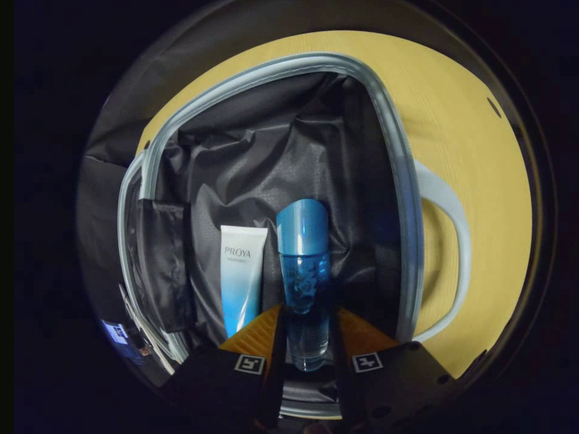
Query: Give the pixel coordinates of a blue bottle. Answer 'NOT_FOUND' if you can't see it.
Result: (302, 266)
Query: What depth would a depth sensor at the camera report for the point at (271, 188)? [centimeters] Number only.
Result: 16
